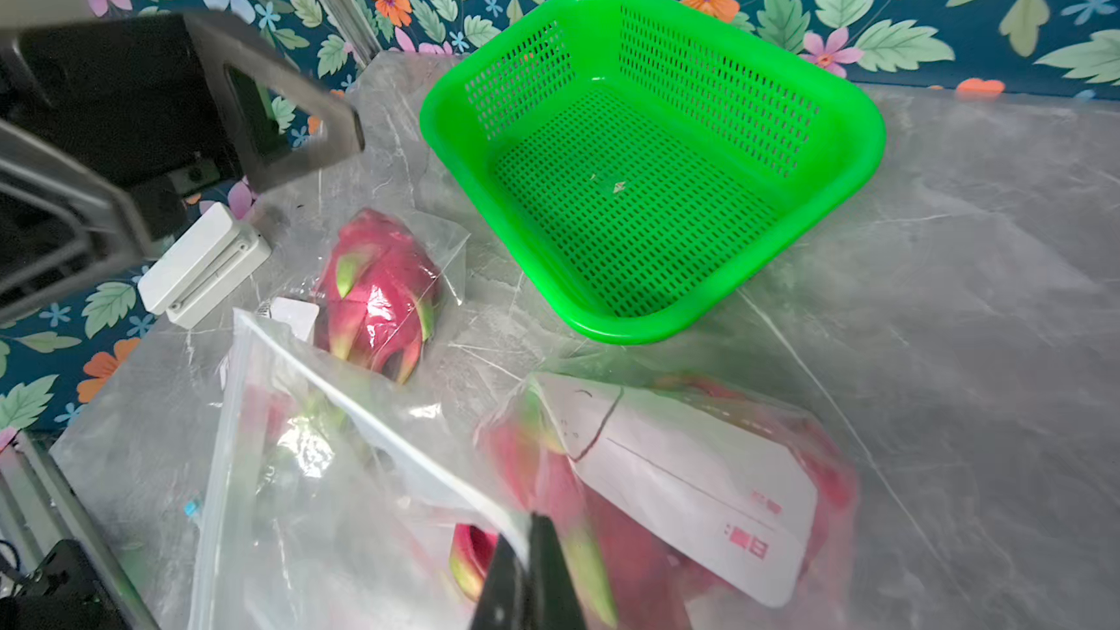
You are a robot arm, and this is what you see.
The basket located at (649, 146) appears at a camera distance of 470 mm.
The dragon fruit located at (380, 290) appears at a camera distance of 362 mm.
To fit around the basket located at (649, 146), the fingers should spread 262 mm.
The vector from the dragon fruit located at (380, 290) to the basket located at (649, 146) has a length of 312 mm.
